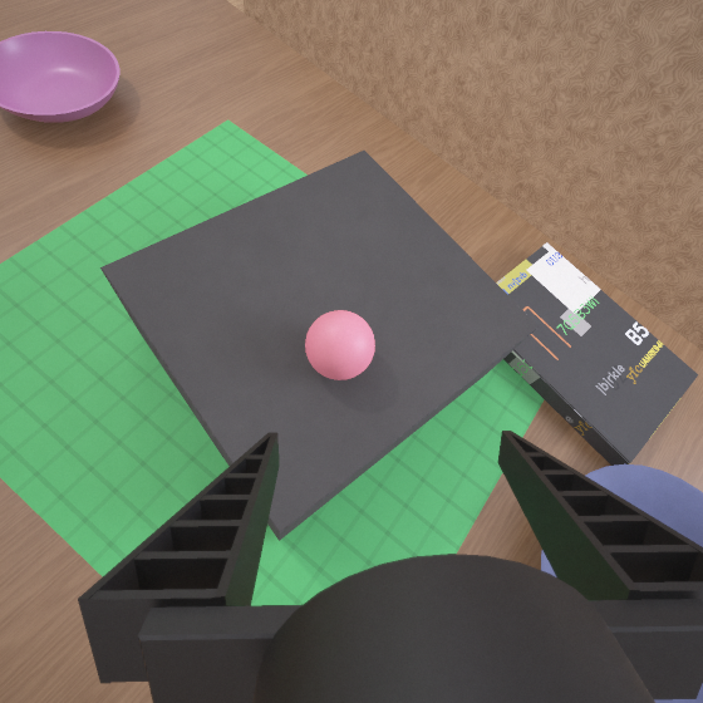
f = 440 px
What is the depth value of the spot at (60,524)? Answer in mm.
Answer:
290 mm
Judging from the image, how far is the spot at (625,378) from the book at (593,358)? Answer in mm.
Answer:
32 mm
Which one is more in the foreground, the spot at (246,256) or the spot at (49,89)?
Answer:
The spot at (246,256)
